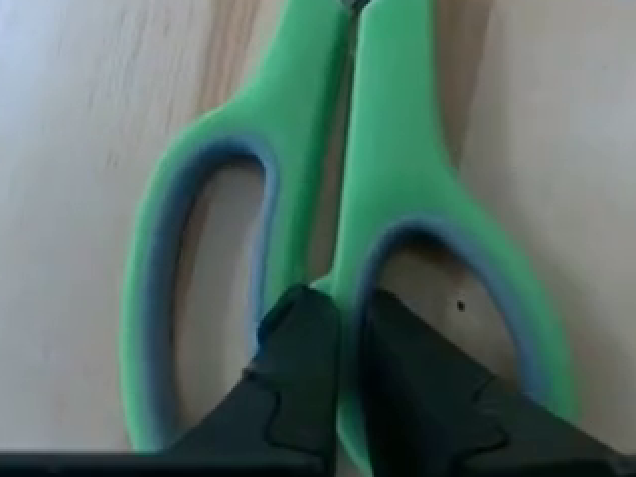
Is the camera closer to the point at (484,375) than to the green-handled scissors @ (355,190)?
yes
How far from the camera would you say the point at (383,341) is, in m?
0.086
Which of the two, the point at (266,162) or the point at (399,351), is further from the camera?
point at (266,162)
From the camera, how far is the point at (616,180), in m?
0.099
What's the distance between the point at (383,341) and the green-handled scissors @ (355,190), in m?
0.025
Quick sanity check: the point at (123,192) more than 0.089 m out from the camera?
yes
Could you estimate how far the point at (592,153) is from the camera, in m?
0.099
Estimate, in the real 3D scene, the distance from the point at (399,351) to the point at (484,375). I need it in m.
0.011
